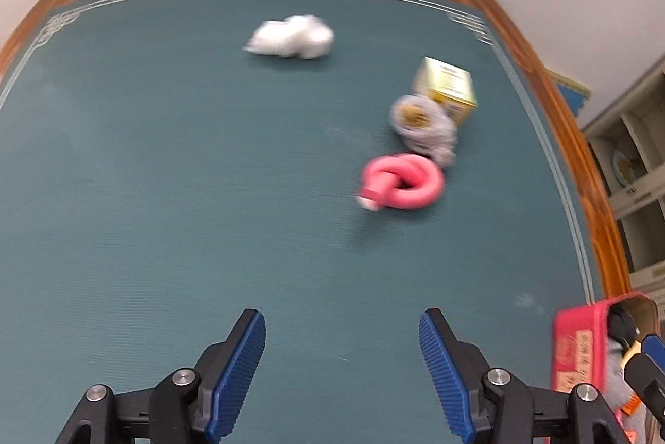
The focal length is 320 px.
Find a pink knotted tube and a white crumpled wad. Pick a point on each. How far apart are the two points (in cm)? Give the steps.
Pink knotted tube: pixel (402, 181), depth ≈ 25.1 cm
White crumpled wad: pixel (291, 37), depth ≈ 26.2 cm
Gap across the image ≈ 17.6 cm
Depth gap = 26.2 - 25.1 = 1.1 cm
Straight-line distance = √(gap across the image² + depth gap²) = √(17.6² + 1.1²) = 17.6 cm
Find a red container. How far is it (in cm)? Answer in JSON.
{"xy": [577, 349], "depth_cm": 21.6}
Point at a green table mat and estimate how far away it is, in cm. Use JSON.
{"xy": [131, 204], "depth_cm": 21.0}
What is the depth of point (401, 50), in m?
0.33
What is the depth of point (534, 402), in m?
0.07
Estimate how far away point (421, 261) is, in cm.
24.6
